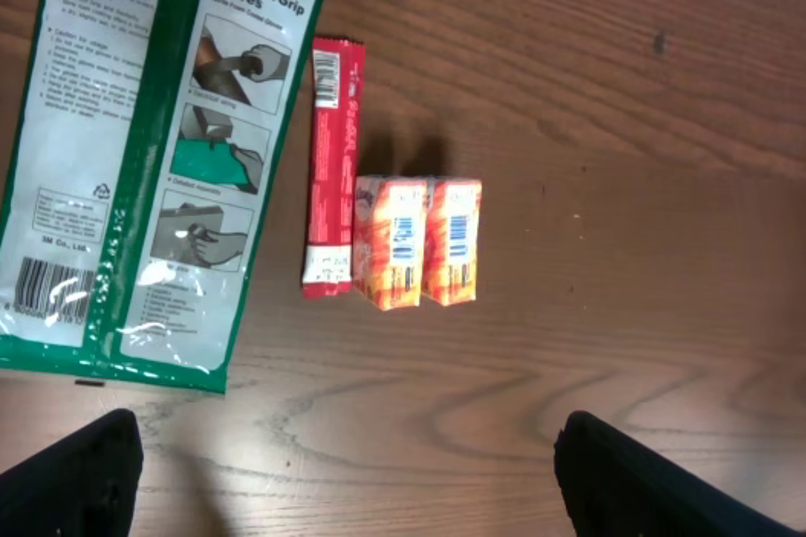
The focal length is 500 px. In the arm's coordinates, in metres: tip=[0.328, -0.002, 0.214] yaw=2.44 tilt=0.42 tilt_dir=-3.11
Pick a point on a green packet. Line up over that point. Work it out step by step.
Green packet: at (129, 187)
Going straight down, the gripper lands at: (231, 258)
Offset right in the image ≈ -0.053 m
Offset up in the image ≈ 0.042 m
Image right, in the arm's axes = (cos(yaw), sin(yaw)) = (cos(2.44), sin(2.44)) = (-0.764, 0.645)
Image up, in the arm's axes = (-sin(yaw), cos(yaw)) = (-0.645, -0.764)
Move = offset right × image right + offset up × image up = -0.053 × (-0.764, 0.645) + 0.042 × (-0.645, -0.764) = (0.013, -0.066) m
Target = tip + move = (0.328, -0.002) + (0.013, -0.066) = (0.341, -0.068) m
Length of the move = √(0.013² + (-0.066)²) = 0.067 m
Lined up to begin with (within 0.02 m)? 0.067 ≥ 0.02, so no
